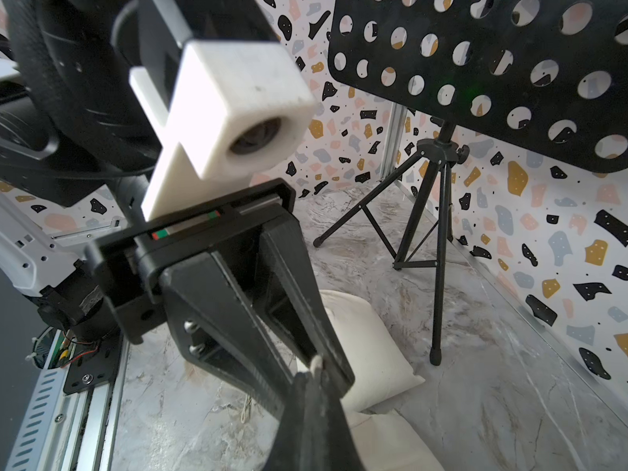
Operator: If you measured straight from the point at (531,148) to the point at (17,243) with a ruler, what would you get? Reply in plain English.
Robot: Straight-line distance, the point at (531,148) to the point at (17,243): 0.64 m.
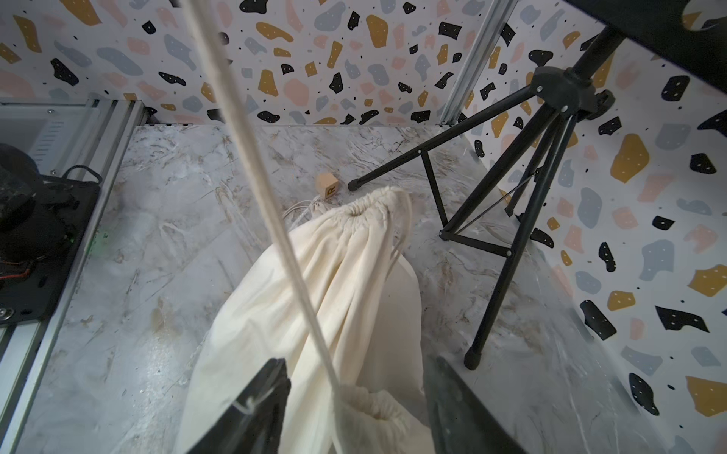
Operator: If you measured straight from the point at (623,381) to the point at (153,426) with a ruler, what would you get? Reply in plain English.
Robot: Straight-line distance, the point at (623,381) to the point at (153,426): 0.63 m.
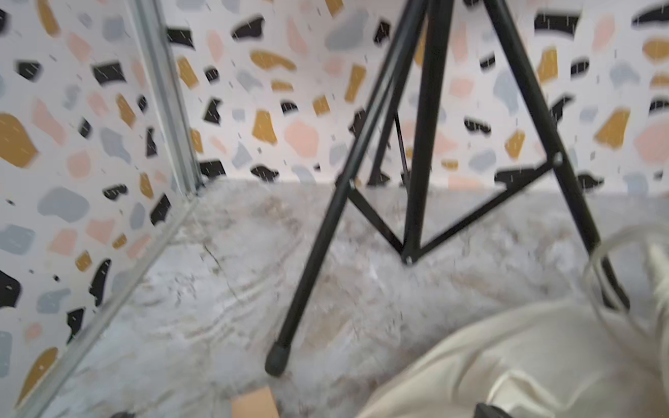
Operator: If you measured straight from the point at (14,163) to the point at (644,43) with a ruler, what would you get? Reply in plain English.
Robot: Straight-line distance, the point at (14,163) to the point at (644,43): 0.70 m.
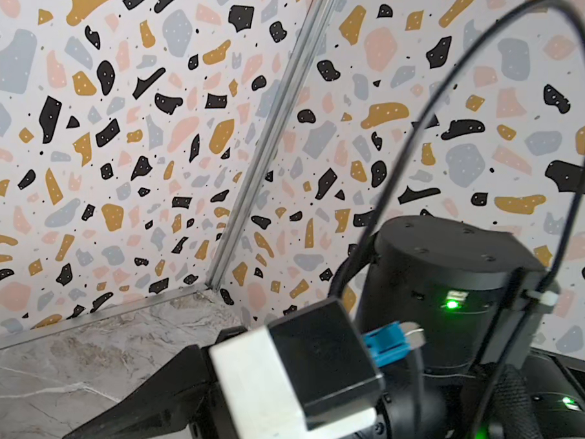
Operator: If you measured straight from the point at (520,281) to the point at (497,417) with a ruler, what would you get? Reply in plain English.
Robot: Straight-line distance, the point at (520,281) to the point at (497,417): 0.07 m.
